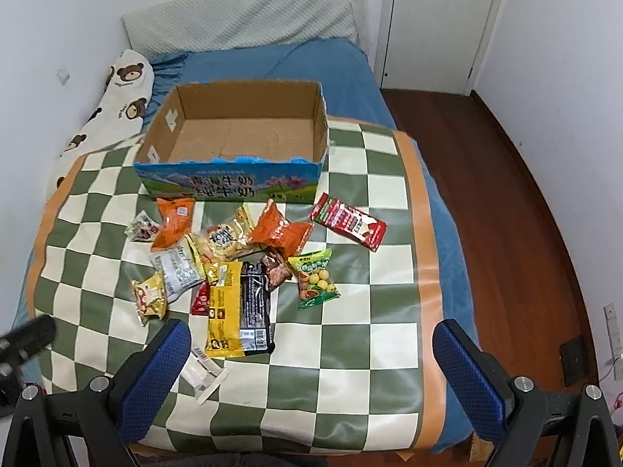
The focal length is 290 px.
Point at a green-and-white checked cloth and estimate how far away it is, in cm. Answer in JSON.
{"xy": [351, 342], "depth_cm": 44.9}
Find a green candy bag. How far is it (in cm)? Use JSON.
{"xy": [316, 278], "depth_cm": 49.7}
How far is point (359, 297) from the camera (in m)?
0.485
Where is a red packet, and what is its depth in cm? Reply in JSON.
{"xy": [348, 222], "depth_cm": 53.9}
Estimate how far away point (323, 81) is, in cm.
129.1
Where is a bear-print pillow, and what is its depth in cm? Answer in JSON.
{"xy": [123, 100], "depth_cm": 119.0}
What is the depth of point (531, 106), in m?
1.374
